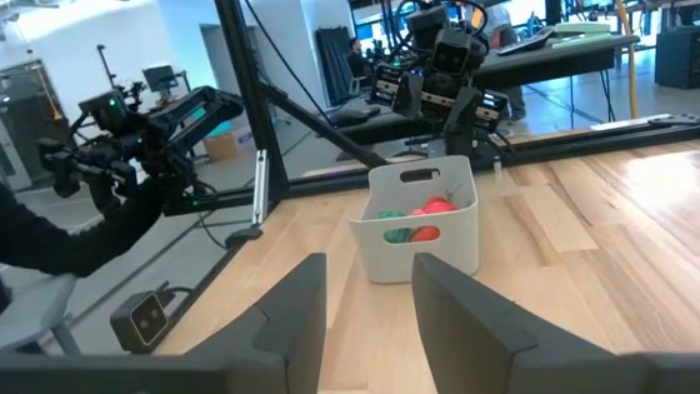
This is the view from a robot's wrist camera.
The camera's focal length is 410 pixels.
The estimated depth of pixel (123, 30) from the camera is 483 centimetres.
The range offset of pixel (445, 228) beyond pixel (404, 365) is 7 centimetres.
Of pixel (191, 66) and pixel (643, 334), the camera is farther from pixel (191, 66).
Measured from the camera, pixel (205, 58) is 521 centimetres away.
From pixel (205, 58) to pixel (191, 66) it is 21 centimetres.
